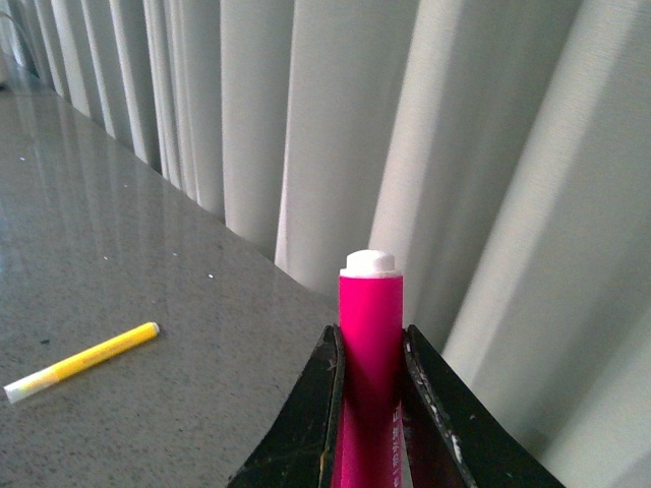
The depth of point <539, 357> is 0.352 m.
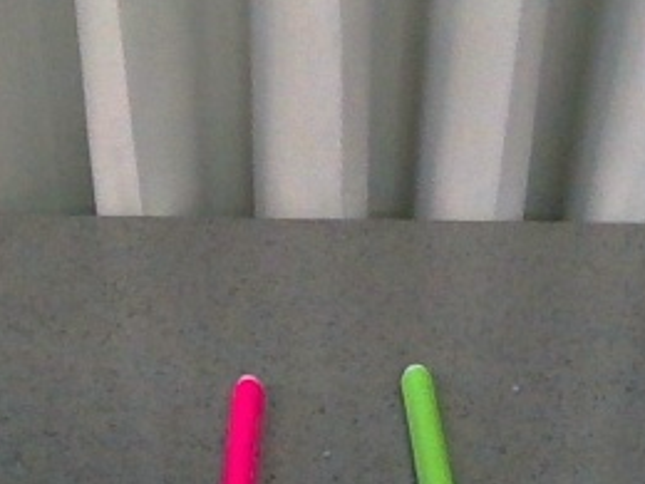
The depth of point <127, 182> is 0.639 m.
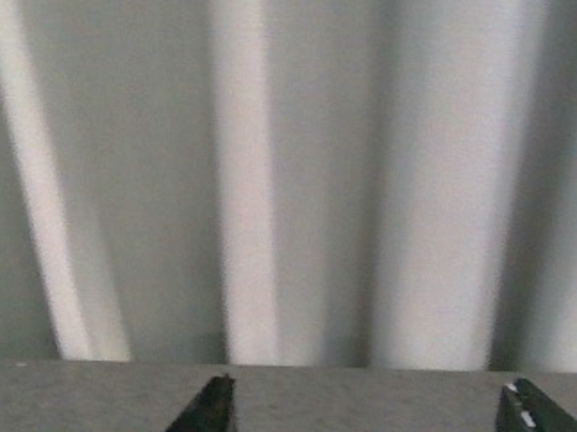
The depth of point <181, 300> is 0.525 m.
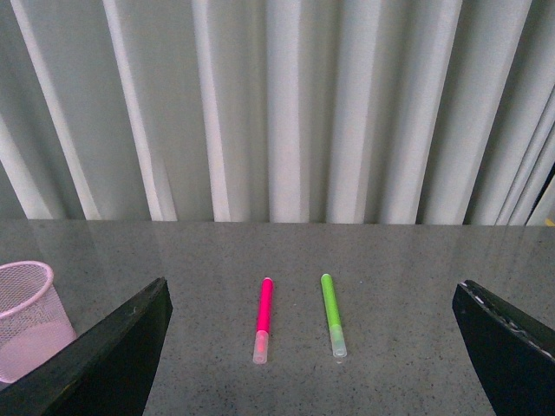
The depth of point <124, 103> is 0.583 m.
